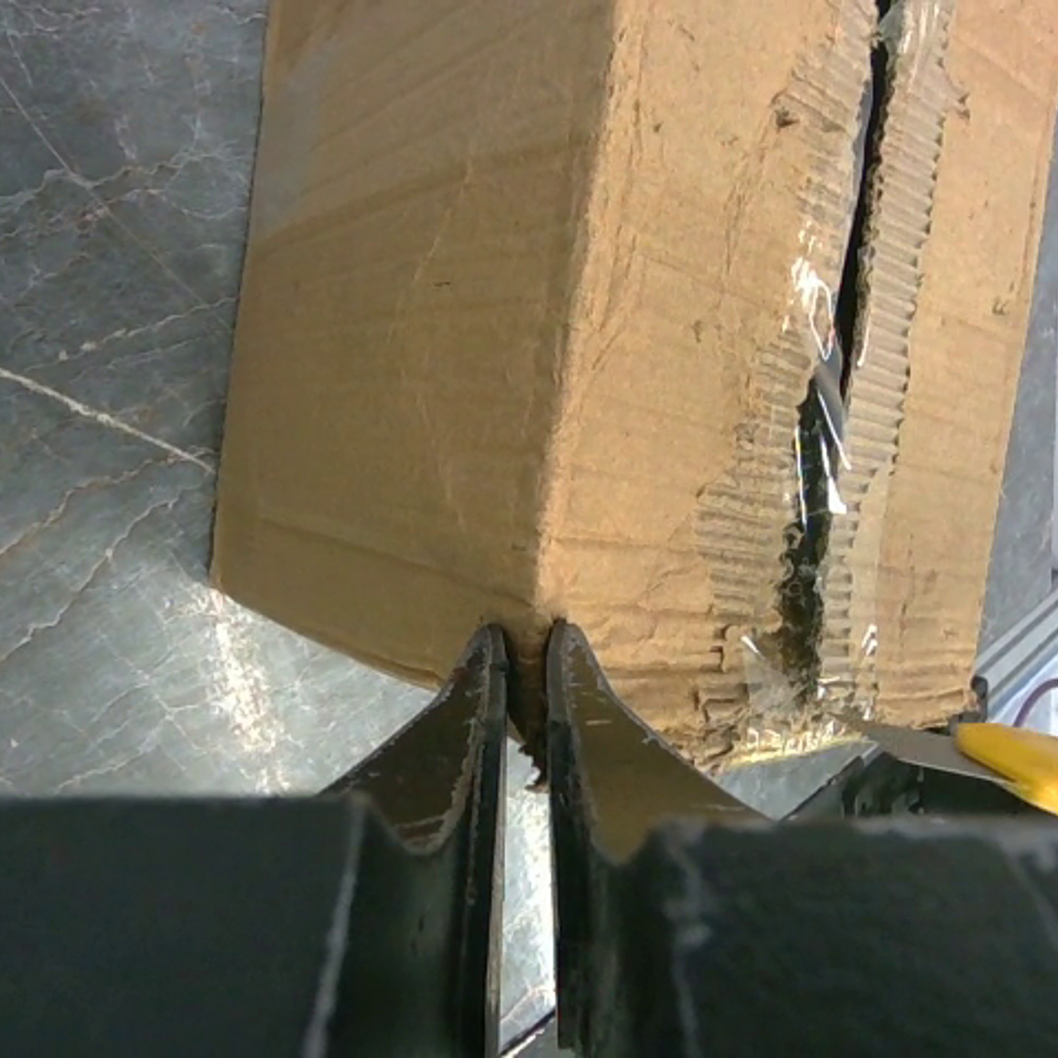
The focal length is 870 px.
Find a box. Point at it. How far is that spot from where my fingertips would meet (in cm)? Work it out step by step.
Where the fingertips would meet: pixel (526, 644), depth ≈ 14.9 cm
Box: pixel (563, 314), depth ≈ 13.4 cm
Forward = object depth − fingertip depth = 13.4 − 14.9 = -1.5 cm
Right of the fingertips ≈ 0.6 cm
Down from the fingertips ≈ -5.3 cm
Straight-line distance = √(forward² + right² + down²) = √((-1.5)² + 0.6² + (-5.3)²) = 5.5 cm
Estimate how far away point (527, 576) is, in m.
0.14
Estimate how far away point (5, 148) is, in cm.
22.6
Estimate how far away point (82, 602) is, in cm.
25.3
